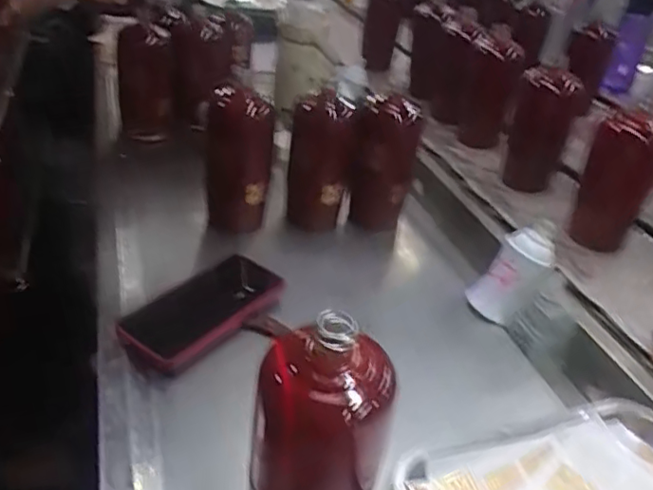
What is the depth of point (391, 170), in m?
0.77
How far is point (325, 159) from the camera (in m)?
0.74
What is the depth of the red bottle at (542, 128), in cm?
87.7
